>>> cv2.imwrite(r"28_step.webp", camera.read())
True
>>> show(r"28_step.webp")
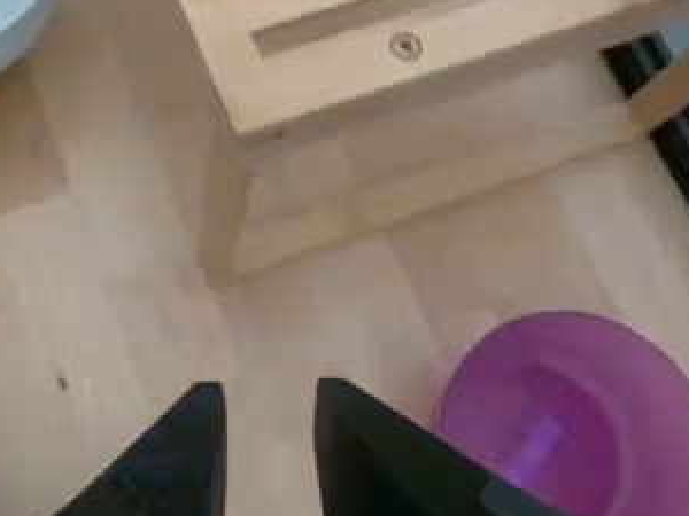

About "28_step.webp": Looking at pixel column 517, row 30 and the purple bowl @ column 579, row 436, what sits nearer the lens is pixel column 517, row 30.
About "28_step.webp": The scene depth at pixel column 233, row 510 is 13 in.
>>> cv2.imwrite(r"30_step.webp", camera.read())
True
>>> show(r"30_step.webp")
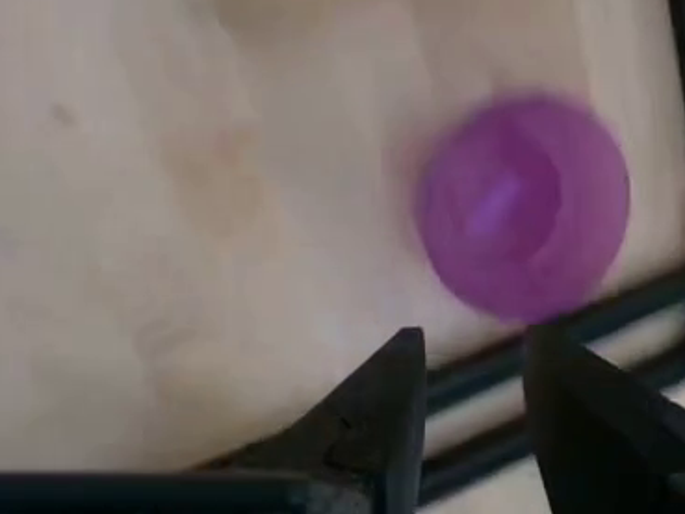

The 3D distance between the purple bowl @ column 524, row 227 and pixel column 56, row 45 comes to 10 in.
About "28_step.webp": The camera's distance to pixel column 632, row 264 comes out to 16 in.
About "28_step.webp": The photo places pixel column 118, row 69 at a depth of 15 in.
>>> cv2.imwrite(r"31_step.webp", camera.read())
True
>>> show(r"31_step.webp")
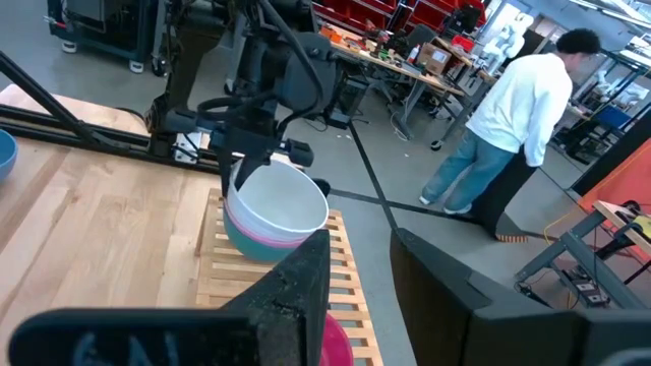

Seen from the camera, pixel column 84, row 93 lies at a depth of 88 in.
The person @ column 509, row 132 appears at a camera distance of 88 in.
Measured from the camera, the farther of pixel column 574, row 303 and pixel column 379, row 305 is pixel column 574, row 303.
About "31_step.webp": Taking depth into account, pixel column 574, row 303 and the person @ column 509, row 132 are 53 in apart.
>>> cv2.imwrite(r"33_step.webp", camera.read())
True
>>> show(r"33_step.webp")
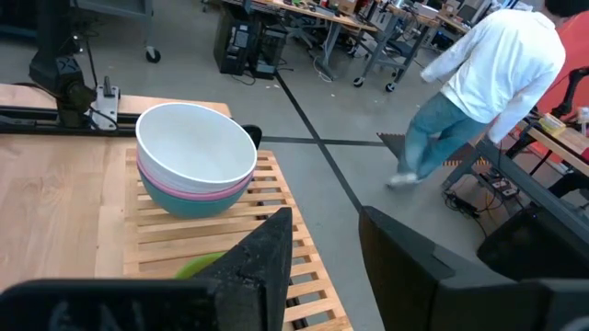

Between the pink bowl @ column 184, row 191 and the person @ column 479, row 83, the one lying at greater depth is the person.
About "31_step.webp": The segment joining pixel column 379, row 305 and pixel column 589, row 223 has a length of 64 in.
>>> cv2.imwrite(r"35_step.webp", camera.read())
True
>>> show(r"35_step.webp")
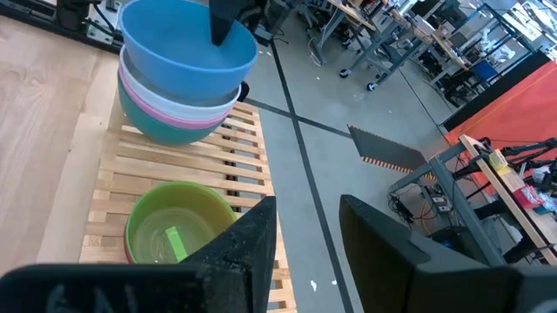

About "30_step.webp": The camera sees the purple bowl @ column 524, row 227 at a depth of 13 in.
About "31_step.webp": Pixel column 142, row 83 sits 102 in from the camera.
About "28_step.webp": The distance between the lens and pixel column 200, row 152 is 15 in.
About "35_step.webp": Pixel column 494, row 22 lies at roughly 202 in from the camera.
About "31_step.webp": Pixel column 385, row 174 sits 121 in from the camera.
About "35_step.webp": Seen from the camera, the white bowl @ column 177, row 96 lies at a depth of 12 in.
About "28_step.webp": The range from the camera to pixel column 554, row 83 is 17 in.
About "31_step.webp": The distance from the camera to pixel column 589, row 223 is 89 in.
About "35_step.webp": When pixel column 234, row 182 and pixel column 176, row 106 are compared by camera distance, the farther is pixel column 234, row 182.
